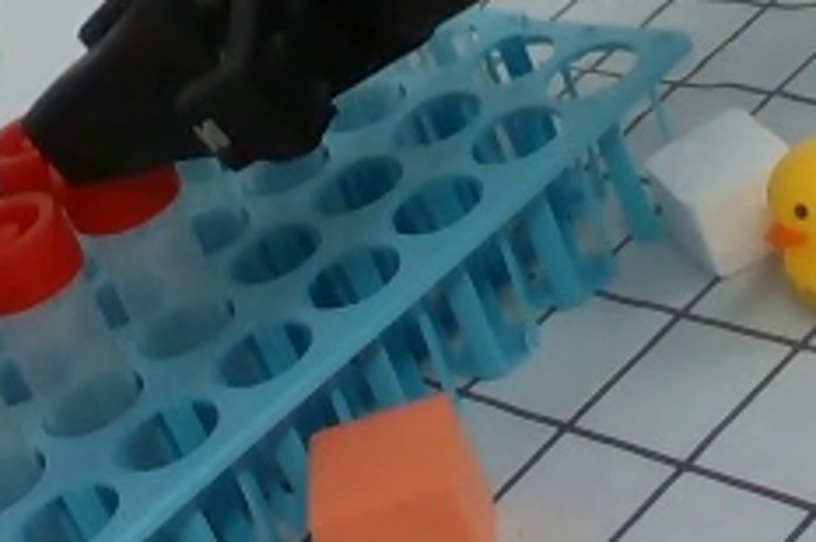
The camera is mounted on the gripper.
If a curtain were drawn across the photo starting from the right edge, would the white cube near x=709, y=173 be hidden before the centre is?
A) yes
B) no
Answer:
A
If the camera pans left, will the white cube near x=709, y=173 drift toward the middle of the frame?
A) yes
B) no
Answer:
B
